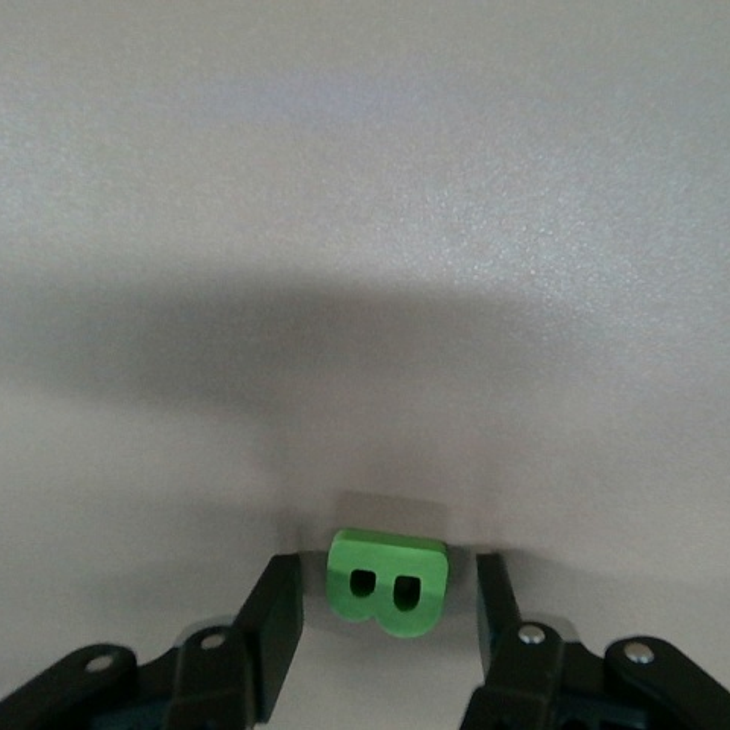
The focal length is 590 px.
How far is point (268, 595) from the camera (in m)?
0.135
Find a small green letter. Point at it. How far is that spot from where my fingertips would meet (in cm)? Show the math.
Where the fingertips would meet: at (387, 581), depth: about 16.4 cm
Small green letter: at (387, 578), depth: about 14.6 cm
Forward = object depth - fingertip depth = 14.6 - 16.4 = -1.8 cm
Right of the fingertips: about 0.1 cm
Down from the fingertips: about -0.7 cm
Straight-line distance = sqrt(forward^2 + right^2 + down^2) = sqrt((-1.8)^2 + 0.1^2 + (-0.7)^2) = 1.9 cm
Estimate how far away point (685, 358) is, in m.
0.149
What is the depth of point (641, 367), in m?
0.149
